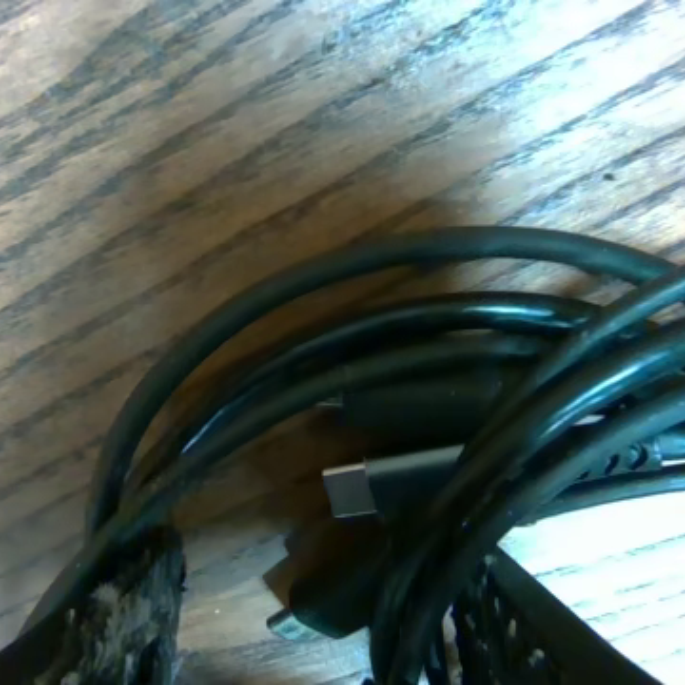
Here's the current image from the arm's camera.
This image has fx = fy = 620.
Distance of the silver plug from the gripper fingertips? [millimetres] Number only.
18
